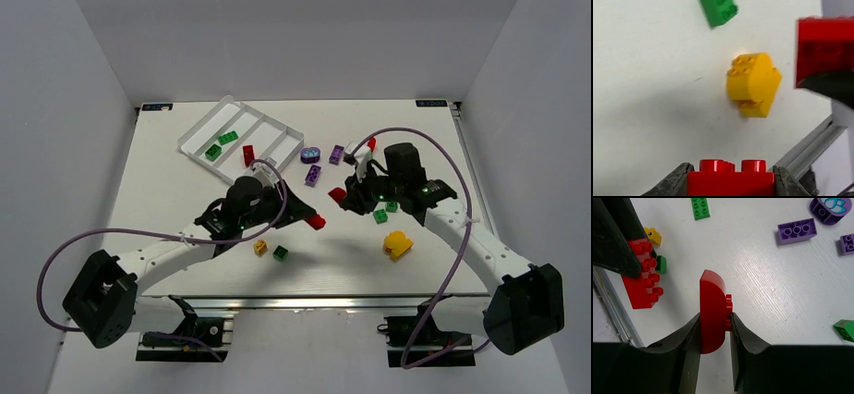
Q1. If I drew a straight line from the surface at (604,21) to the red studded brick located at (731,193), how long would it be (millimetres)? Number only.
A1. 207

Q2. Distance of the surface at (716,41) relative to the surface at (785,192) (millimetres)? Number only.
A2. 302

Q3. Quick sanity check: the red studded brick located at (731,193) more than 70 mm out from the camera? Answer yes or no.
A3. Yes.

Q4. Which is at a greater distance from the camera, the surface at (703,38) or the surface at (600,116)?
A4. surface at (703,38)

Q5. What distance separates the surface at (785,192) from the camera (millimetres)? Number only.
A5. 105

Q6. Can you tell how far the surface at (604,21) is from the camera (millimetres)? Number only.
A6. 284

